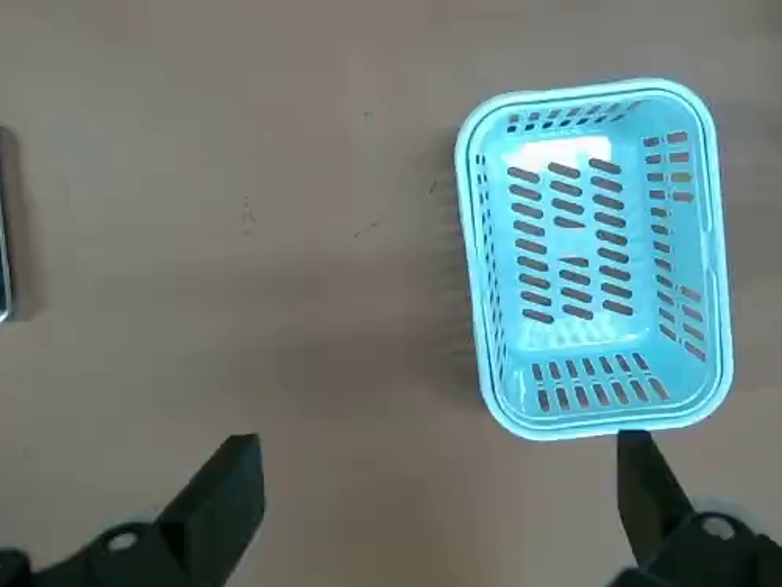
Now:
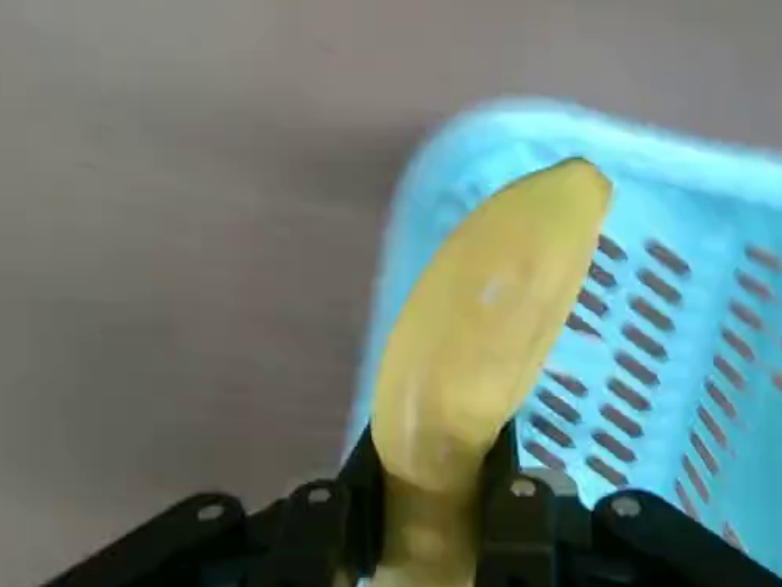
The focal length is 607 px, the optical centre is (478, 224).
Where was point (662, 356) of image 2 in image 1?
[623, 225]
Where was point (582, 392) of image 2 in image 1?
[586, 263]
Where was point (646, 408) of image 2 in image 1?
[627, 260]
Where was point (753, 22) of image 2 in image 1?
[603, 18]
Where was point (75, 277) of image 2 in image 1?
[255, 306]
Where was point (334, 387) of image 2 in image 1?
[437, 317]
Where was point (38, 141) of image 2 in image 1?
[208, 229]
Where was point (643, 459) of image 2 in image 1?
[637, 291]
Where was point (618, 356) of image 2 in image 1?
[599, 234]
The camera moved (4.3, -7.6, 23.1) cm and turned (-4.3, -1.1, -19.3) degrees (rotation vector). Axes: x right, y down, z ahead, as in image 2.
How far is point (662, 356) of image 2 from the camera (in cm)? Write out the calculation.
Match in image 1: (623, 225)
Lens distortion: small
With the camera's turn undone = (623, 225) rotated by (4.3, 1.1, 19.3) degrees = (634, 230)
Disparity in y = 230 - 356 = -126 px
Pixels from centre = 230 - 224 = 6 px
Depth = (focal length × move down - pixels from centre × move ahead) / disparity = (607 × (-7.6) - 6 × 23.1) / (-126) = (-4613.2 - 138.6) / (-126) = -4751.8 / (-126) = 37.7 cm
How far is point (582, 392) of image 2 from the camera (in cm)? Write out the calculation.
Match in image 1: (586, 263)
Lens distortion: small
With the camera's turn undone = (586, 263) rotated by (4.3, 1.1, 19.3) degrees = (586, 254)
Disparity in y = 254 - 392 = -138 px
Pixels from centre = 254 - 224 = 30 px
Depth = (focal length × move down - pixels from centre × move ahead) / disparity = (607 × (-7.6) - 30 × 23.1) / (-138) = (-4613.2 - 693) / (-138) = -5306.2 / (-138) = 38.5 cm
